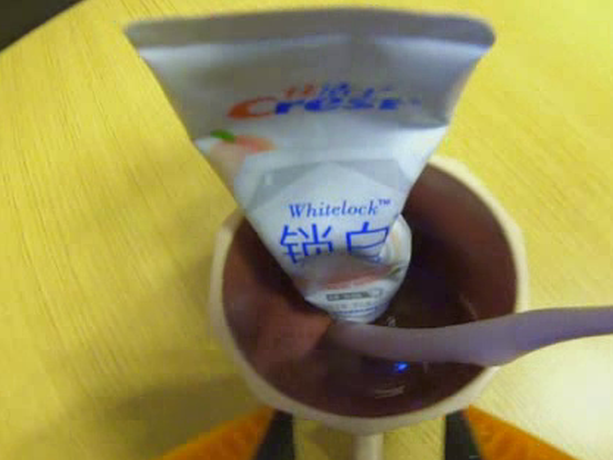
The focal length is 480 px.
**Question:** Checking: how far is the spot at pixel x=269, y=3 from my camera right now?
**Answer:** The spot at pixel x=269, y=3 sits about 10.7 in away.

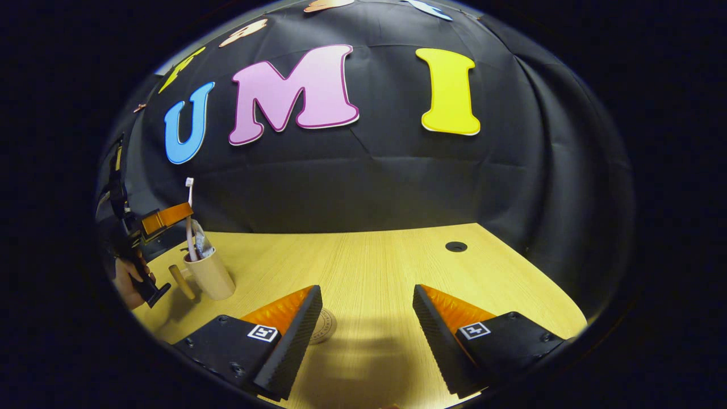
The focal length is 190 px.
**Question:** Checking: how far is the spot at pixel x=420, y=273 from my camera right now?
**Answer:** The spot at pixel x=420, y=273 sits about 11.6 in away.

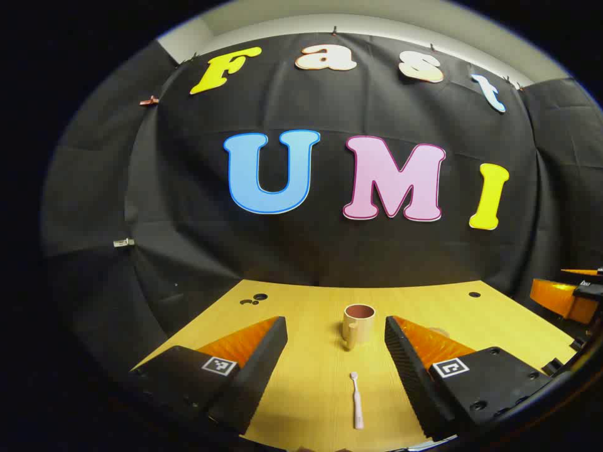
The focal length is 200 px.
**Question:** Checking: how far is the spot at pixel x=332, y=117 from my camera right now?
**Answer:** The spot at pixel x=332, y=117 sits about 21.8 in away.

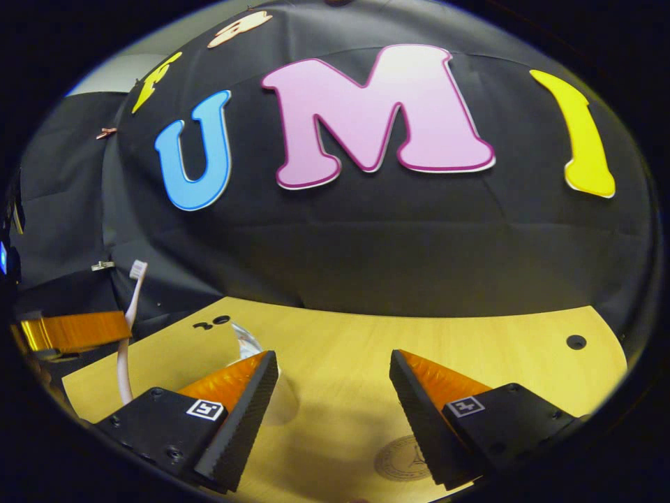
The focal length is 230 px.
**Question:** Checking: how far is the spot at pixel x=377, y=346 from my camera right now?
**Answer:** The spot at pixel x=377, y=346 sits about 14.5 in away.

